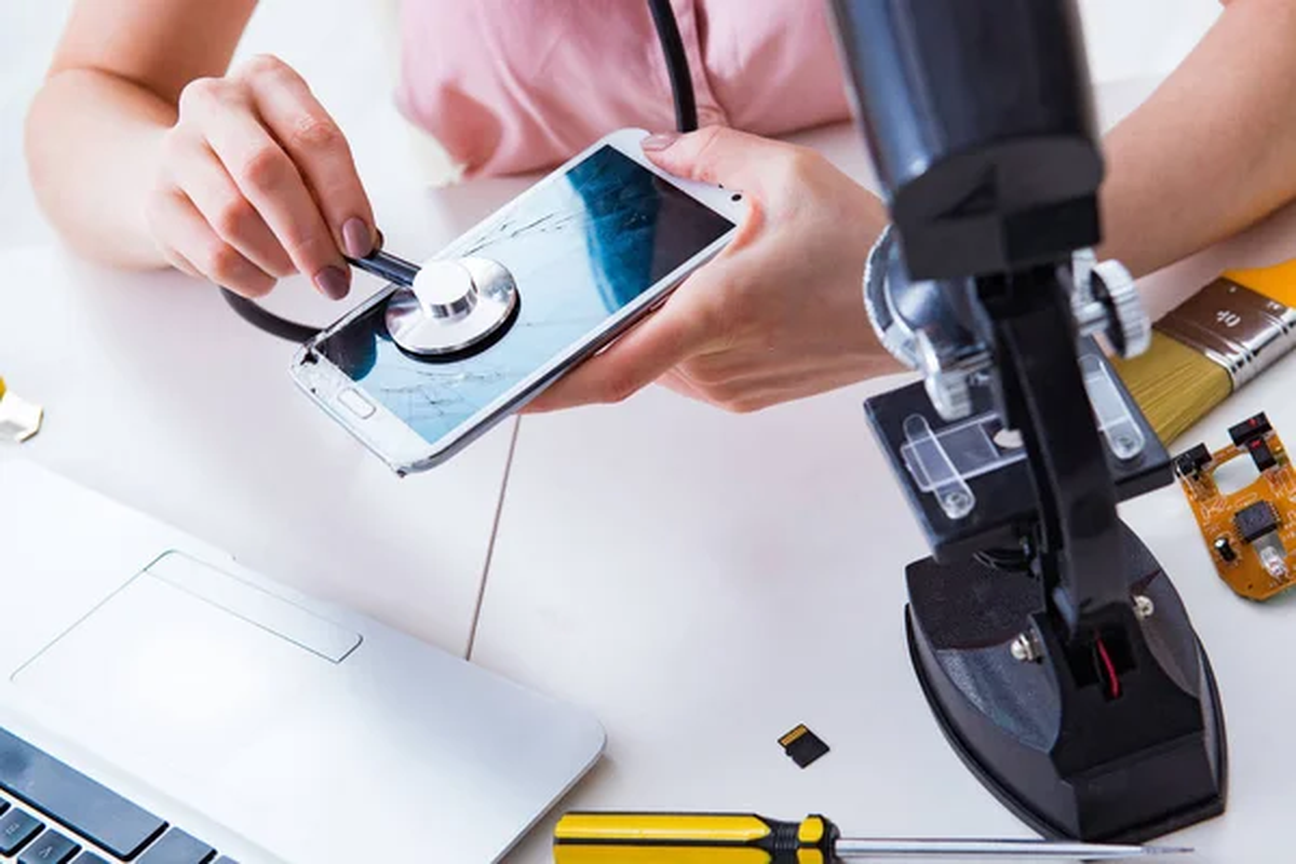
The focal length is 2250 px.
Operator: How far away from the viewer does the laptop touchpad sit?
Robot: roughly 0.677 m
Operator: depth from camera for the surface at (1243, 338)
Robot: roughly 0.672 m
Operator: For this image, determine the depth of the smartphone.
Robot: roughly 0.677 m
